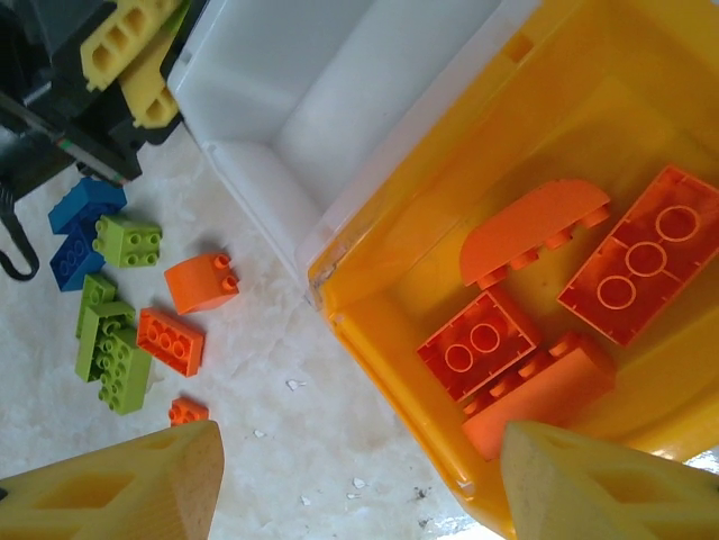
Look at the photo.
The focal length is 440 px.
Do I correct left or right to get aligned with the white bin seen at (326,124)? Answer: Left.
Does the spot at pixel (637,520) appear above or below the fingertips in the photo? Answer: Below.
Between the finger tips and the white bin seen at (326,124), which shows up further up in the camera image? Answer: The white bin seen at (326,124).
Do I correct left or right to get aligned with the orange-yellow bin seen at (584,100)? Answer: Right.
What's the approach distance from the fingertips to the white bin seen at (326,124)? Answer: Approximately 20.2 cm.
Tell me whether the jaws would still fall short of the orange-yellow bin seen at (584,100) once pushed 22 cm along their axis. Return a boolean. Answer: False
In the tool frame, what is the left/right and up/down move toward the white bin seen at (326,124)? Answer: Left: 1.9 cm, up: 3.9 cm.
